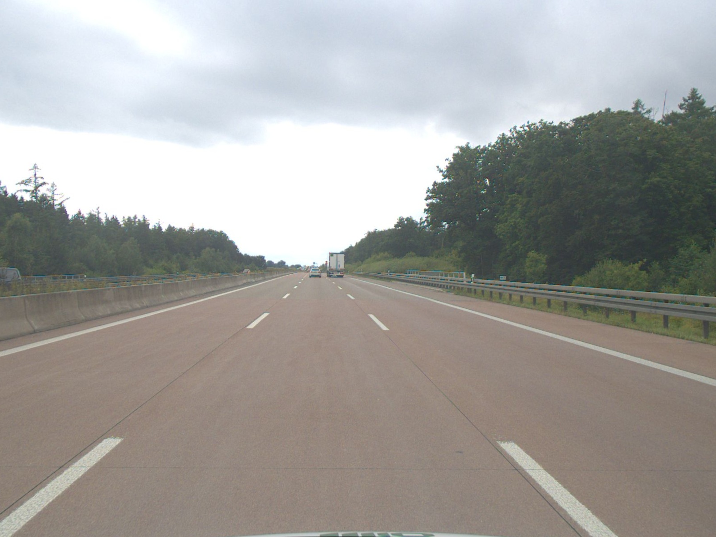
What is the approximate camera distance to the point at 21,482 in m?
5.06

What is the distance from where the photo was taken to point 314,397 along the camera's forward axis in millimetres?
8633

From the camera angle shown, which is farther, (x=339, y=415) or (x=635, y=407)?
(x=635, y=407)

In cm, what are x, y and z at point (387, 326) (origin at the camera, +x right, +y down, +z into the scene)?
(79, 146, 1933)

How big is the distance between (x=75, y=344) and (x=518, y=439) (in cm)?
1013

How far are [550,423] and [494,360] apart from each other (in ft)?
16.4

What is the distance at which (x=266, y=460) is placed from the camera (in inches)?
227

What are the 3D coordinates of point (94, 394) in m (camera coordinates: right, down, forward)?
(-3.18, 1.44, 8.64)

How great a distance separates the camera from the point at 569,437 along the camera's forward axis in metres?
6.67

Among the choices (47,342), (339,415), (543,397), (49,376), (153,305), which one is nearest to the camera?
(339,415)

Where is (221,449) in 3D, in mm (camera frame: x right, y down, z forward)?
(-1163, 1464, 6114)

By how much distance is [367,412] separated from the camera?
7.68m

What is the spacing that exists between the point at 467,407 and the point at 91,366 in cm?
600

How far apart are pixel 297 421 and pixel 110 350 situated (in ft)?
23.3

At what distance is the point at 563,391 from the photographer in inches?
366

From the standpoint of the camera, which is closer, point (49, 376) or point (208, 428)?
point (208, 428)

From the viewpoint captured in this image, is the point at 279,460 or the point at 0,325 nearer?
the point at 279,460

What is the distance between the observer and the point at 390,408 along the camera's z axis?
8.03m

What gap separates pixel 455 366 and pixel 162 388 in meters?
4.75

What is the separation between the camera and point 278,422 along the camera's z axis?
718cm

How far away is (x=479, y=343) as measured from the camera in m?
15.2

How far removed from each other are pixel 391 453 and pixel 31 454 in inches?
115

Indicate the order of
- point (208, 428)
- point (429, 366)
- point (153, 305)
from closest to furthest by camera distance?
point (208, 428)
point (429, 366)
point (153, 305)
